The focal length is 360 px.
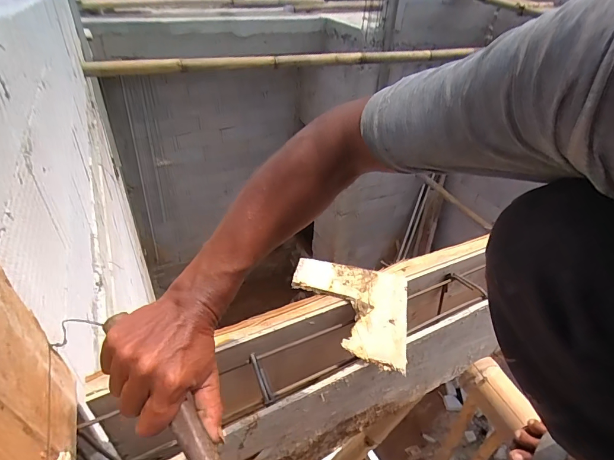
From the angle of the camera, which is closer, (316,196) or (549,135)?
(549,135)

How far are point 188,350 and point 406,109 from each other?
10.53 inches

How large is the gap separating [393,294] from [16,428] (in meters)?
0.516

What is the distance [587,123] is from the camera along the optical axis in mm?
205

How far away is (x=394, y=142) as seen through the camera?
0.306m

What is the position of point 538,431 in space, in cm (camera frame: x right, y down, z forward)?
(33.6, 29.4, 52.9)

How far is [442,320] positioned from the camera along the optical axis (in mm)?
605

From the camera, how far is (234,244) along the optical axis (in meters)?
0.341

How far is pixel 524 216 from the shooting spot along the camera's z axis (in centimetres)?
29.6

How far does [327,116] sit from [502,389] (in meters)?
0.543

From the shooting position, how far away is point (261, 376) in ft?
1.720

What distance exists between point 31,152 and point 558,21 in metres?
0.685

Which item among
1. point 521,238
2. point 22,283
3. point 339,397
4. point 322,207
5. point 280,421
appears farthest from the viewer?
point 339,397

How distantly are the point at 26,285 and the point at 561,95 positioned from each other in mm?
542

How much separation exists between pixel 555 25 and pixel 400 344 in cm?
44.6

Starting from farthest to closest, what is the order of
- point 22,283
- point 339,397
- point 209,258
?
point 339,397
point 22,283
point 209,258

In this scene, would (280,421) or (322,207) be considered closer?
(322,207)

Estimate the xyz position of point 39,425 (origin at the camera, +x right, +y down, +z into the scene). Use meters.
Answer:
(-0.254, 0.186, 0.344)

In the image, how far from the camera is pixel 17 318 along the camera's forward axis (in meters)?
0.359

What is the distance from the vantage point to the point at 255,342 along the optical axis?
0.561m

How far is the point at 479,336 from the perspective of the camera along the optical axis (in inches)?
28.15

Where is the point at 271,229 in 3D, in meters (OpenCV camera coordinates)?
(-0.034, -0.001, 0.349)

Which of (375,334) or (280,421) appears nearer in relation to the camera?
(280,421)
